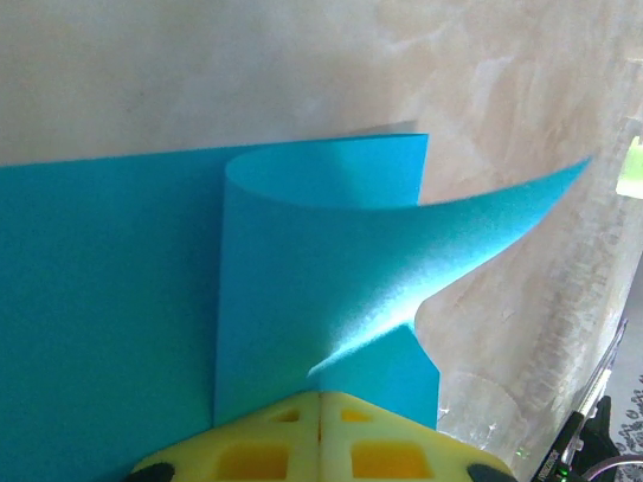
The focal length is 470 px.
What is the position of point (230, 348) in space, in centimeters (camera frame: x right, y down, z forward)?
(-1.4, 1.6, 7.0)

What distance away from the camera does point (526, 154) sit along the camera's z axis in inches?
5.82

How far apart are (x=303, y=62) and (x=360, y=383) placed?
0.214 ft

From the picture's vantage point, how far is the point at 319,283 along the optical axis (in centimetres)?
7.5

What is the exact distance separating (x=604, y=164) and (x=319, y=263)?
22.7 cm

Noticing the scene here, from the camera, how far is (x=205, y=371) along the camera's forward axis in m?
0.07

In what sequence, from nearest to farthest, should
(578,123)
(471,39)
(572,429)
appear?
(471,39) → (578,123) → (572,429)

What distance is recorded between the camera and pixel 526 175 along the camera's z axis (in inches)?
6.05

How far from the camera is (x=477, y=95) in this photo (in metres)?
0.11

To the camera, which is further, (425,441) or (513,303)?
(513,303)

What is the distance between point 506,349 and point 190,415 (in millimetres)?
164

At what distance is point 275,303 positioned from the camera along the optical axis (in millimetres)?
72

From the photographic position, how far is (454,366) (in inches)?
6.07

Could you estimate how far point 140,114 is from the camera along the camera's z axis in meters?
0.05

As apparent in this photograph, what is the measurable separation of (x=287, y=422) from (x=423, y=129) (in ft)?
0.21

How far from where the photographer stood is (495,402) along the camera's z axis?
211mm

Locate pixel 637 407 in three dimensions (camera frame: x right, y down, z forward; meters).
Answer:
(0.435, 0.230, 0.637)

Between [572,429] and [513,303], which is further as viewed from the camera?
[572,429]

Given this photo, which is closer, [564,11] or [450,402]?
[564,11]

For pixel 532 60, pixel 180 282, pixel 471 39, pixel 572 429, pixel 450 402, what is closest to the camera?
pixel 180 282

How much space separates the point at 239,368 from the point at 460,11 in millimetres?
81

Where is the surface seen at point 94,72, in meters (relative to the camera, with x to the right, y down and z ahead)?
(-0.023, -0.017, 0.047)
